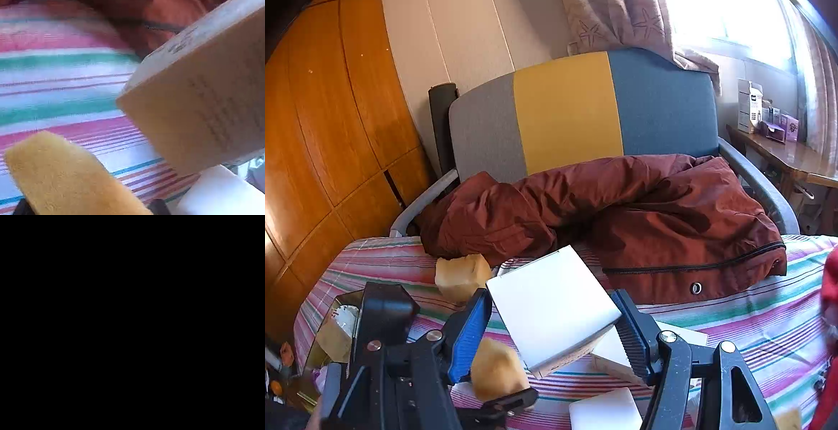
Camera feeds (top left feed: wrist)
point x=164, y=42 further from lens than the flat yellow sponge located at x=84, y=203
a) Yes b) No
a

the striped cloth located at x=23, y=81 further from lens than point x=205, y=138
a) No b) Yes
b

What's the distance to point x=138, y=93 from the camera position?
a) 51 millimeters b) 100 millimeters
b

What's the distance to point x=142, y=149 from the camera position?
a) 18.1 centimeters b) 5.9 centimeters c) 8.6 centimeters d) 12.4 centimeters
a

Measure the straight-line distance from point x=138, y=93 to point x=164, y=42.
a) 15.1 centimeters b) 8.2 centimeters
a

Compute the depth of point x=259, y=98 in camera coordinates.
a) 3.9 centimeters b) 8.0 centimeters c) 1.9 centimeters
b

